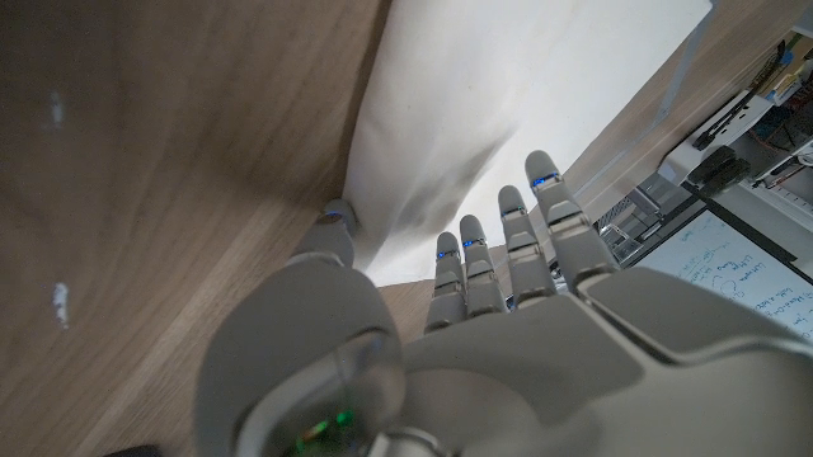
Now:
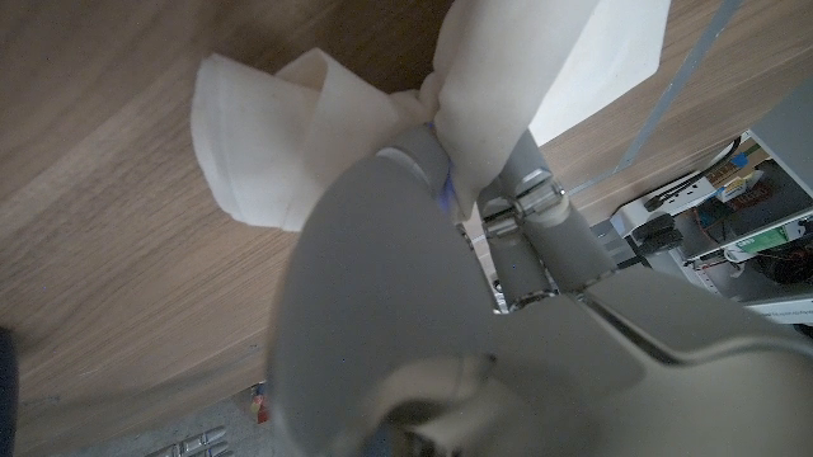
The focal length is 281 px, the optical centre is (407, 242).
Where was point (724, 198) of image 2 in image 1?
[778, 101]
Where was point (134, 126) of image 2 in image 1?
[246, 254]
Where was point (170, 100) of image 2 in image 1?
[271, 224]
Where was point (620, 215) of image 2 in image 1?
[668, 164]
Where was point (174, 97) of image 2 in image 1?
[274, 220]
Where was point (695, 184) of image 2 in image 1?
[746, 105]
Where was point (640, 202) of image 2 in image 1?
[688, 143]
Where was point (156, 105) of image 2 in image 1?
[262, 232]
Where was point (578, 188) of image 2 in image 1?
[616, 158]
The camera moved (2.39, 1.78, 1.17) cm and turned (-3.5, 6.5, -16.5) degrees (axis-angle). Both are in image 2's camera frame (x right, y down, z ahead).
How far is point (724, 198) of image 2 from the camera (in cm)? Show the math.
Match in image 1: (778, 101)
Lens distortion: small, but non-square pixels can throw off triangulation
Depth by eye ≈ 148.9 cm
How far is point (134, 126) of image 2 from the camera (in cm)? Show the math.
Match in image 1: (246, 254)
Lens distortion: small, but non-square pixels can throw off triangulation
Depth by eye ≈ 12.4 cm
